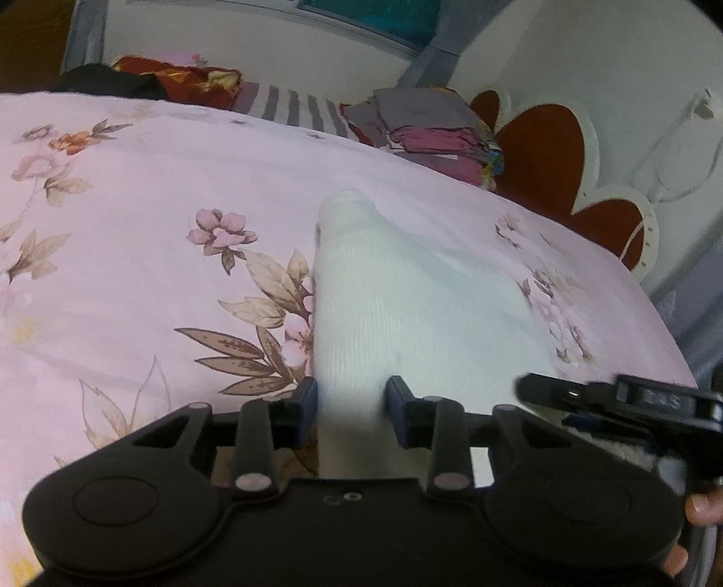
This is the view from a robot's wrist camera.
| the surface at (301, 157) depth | 34.0 cm |
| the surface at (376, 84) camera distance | 151.3 cm |
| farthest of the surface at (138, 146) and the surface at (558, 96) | the surface at (558, 96) |
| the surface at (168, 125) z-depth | 28.3 cm |
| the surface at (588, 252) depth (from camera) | 62.5 cm |
